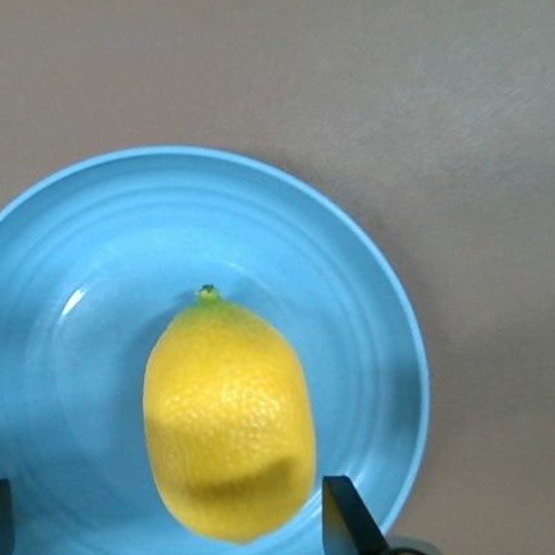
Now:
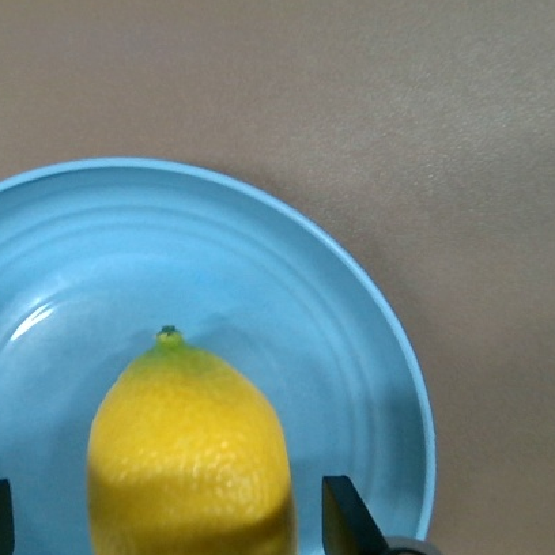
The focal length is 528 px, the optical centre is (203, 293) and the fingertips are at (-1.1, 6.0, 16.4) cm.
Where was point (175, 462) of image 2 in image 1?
[219, 386]
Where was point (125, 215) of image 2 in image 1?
[168, 194]
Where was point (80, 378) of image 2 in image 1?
[131, 333]
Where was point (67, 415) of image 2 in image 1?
[119, 365]
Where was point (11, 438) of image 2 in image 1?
[72, 385]
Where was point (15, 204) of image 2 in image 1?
[77, 187]
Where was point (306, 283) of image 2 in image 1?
[321, 251]
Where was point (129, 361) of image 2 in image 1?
[176, 313]
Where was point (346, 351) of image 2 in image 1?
[355, 309]
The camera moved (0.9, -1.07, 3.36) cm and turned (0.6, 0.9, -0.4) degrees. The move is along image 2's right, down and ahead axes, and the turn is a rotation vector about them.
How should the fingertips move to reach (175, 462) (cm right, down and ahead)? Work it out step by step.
Match in image 1: (219, 386)
Lens distortion: small
With the camera's turn undone = (219, 386) rotated by (-0.6, -0.9, 0.4) degrees = (210, 392)
Disparity in y = 392 - 462 = -70 px
Pixels from centre = 392 - 293 = 99 px
Depth = (focal length × move down - pixels from centre × move ahead) / disparity = (528 × (-1.07) - 99 × 3.36) / (-70) = (-564.96 - 332.64) / (-70) = -897.6 / (-70) = 12.8 cm
Right of the camera = (x - centre x) × depth / focal length = (175 - 203) × 12.8 / 528 = -0.7 cm
Down from the camera = (y - centre y) × depth / focal length = (462 - 293) × 12.8 / 528 = 4.1 cm
From the fingertips = (right, down, depth) - fingertips = (-0.7, 4.1, 12.8) - (-1.1, 6.0, 16.4) = (0.4, -1.9, -3.6) cm
Between the fingers? no
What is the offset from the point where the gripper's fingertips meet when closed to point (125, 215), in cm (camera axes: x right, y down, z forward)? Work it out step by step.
Match in image 1: (168, 194)
Lens distortion: small
With the camera's turn undone = (168, 194) rotated by (-0.6, -0.9, 0.4) degrees = (160, 199)
Disparity in x = 160 - 125 = 35 px
Pixels from centre = 160 - 203 = -43 px
Depth = (focal length × move right - pixels from centre × move ahead) / disparity = (528 × 0.9 - (-43) × 3.36) / 35 = (475.2 - (-144.48)) / 35 = 619.68 / 35 = 17.7 cm
Right of the camera = (x - centre x) × depth / focal length = (125 - 203) × 17.7 / 528 = -2.6 cm
Down from the camera = (y - centre y) × depth / focal length = (215 - 293) × 17.7 / 528 = -2.6 cm
From the fingertips = (right, down, depth) - fingertips = (-2.6, -2.6, 17.7) - (-1.1, 6.0, 16.4) = (-1.5, -8.6, 1.3) cm
Between the fingers? no
